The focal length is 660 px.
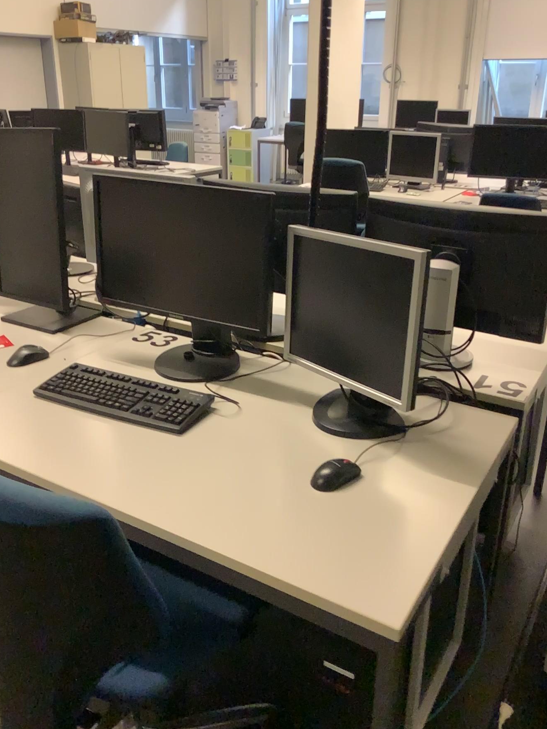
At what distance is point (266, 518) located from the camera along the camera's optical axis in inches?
49.3

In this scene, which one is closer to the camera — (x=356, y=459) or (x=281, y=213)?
(x=356, y=459)

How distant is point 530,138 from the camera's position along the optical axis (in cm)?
444

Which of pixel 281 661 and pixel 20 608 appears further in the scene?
pixel 281 661

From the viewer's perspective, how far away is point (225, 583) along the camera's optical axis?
1.38 m

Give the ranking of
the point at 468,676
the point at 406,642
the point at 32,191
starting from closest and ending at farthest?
1. the point at 406,642
2. the point at 468,676
3. the point at 32,191

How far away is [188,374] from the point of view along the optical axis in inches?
72.6

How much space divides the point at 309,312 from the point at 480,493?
57 centimetres

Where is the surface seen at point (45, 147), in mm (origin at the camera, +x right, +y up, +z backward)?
(-703, 666, -2014)

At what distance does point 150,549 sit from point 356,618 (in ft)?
1.63

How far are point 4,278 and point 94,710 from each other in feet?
5.02

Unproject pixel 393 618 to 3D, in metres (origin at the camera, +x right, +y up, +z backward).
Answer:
(0.19, -0.39, -1.04)

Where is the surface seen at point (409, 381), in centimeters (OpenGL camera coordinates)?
(29, -4, -140)

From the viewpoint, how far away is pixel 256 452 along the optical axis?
1.46 metres

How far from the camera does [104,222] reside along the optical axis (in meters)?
1.82

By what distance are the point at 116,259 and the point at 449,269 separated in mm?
954

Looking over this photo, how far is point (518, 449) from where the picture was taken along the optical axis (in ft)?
5.78

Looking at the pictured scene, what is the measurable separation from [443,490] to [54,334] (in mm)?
1365

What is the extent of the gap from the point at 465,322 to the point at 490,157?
3089mm

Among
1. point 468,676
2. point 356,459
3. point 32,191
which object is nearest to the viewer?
point 356,459

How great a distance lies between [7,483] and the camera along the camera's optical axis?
3.32 feet

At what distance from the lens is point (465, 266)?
1855 millimetres
